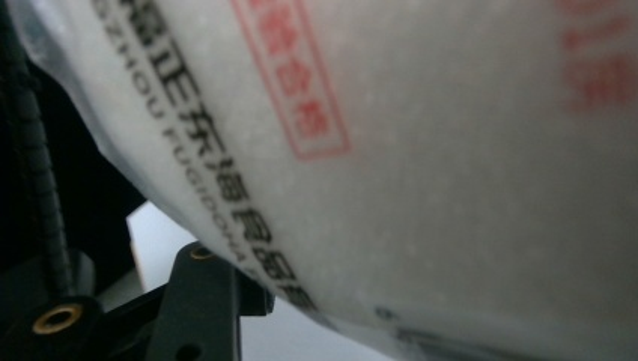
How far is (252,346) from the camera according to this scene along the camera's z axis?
0.694ft

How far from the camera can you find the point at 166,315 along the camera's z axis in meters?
0.06

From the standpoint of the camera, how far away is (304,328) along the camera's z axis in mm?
205

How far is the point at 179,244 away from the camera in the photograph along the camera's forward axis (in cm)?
30.8

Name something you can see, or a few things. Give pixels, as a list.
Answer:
- bag (414, 151)

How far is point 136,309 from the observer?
0.07 meters
